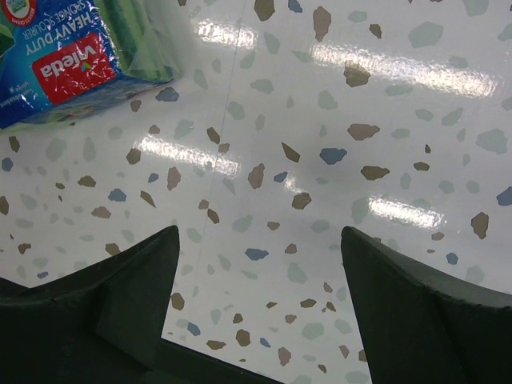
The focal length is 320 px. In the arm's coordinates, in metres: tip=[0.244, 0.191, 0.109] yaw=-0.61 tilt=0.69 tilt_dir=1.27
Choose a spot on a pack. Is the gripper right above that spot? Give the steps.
Pack: at (64, 55)
Where the gripper would land: (291, 192)
Error right in the image ≈ -0.127 m
Error up in the image ≈ 0.091 m
Image right, in the arm's axes = (cos(yaw), sin(yaw)) = (cos(-0.61), sin(-0.61)) = (0.820, -0.573)
Image up, in the arm's axes = (-sin(yaw), cos(yaw)) = (0.573, 0.820)
Move = error right * image right + error up * image up = -0.127 * (0.820, -0.573) + 0.091 * (0.573, 0.820) = (-0.052, 0.147) m
Target = tip + move = (0.244, 0.191) + (-0.052, 0.147) = (0.192, 0.338) m
Length of the move = sqrt((-0.052)^2 + 0.147^2) = 0.156 m
Lined up (within 0.02 m)? 0.156 >= 0.02, so no
